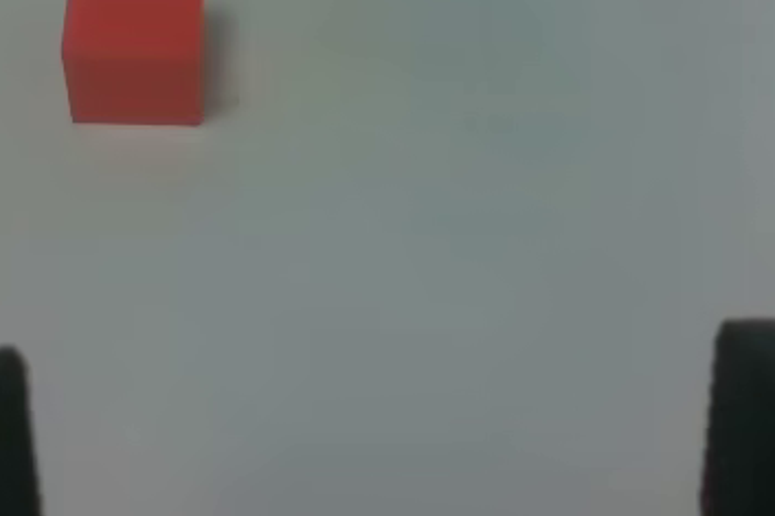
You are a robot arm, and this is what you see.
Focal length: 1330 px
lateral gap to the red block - 1.9in left
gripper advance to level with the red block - 10.2in
